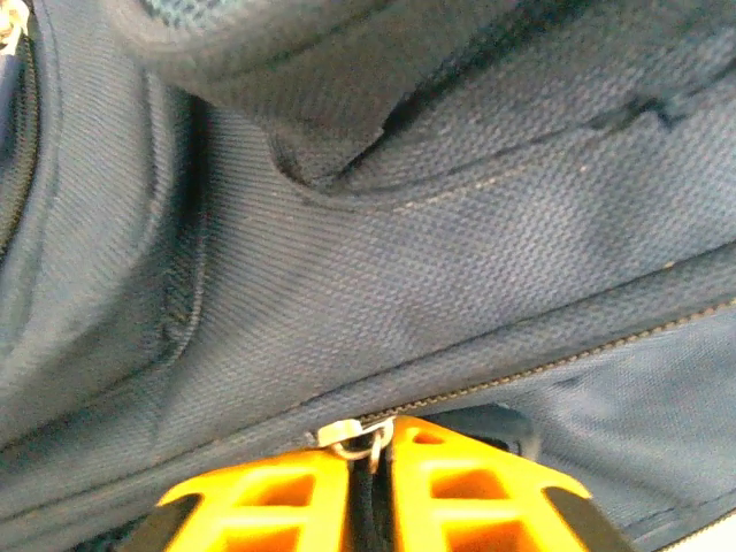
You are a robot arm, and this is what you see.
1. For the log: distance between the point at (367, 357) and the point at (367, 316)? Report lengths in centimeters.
0.7
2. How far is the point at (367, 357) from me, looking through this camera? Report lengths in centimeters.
6.9
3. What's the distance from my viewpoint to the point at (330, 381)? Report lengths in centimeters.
7.1
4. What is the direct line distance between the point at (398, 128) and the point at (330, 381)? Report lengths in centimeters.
4.0
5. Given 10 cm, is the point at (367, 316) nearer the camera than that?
Yes
